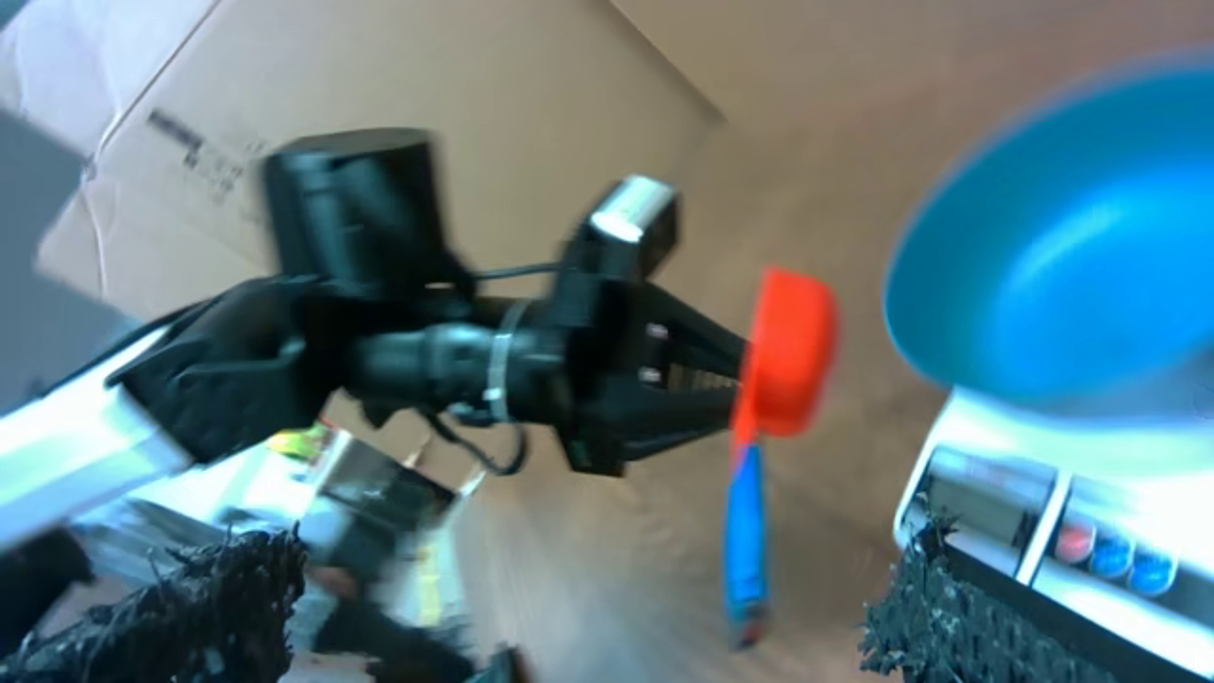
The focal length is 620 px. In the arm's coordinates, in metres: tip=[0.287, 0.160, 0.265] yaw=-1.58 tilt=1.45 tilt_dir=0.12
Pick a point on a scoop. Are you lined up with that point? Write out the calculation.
Scoop: at (793, 351)
Going straight down, the gripper lands: below the image
Gap right in the image ≈ 0.015 m
Gap up in the image ≈ 0.111 m
Image right, in the arm's axes = (cos(yaw), sin(yaw)) = (cos(-1.58), sin(-1.58)) = (-0.009, -1.000)
Image up, in the arm's axes = (-sin(yaw), cos(yaw)) = (1.000, -0.009)
Move = gap right × image right + gap up × image up = 0.015 × (-0.009, -1.000) + 0.111 × (1.000, -0.009) = (0.111, -0.016) m
Target = tip + move = (0.287, 0.160) + (0.111, -0.016) = (0.398, 0.144) m
Length of the move = √(0.111² + (-0.016)²) = 0.112 m
Lined up (within 0.02 m)? 0.112 ≥ 0.02, so no
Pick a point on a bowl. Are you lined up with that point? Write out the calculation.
Bowl: at (1063, 247)
Going straight down, the gripper lands: below the image
Gap right in the image ≈ 0.123 m
Gap up in the image ≈ 0.239 m
Image right, in the arm's axes = (cos(yaw), sin(yaw)) = (cos(-1.58), sin(-1.58)) = (-0.009, -1.000)
Image up, in the arm's axes = (-sin(yaw), cos(yaw)) = (1.000, -0.009)
Move = gap right × image right + gap up × image up = 0.123 × (-0.009, -1.000) + 0.239 × (1.000, -0.009) = (0.238, -0.125) m
Target = tip + move = (0.287, 0.160) + (0.238, -0.125) = (0.525, 0.035) m
Length of the move = √(0.238² + (-0.125)²) = 0.269 m
Lined up (within 0.02 m)? 0.269 ≥ 0.02, so no
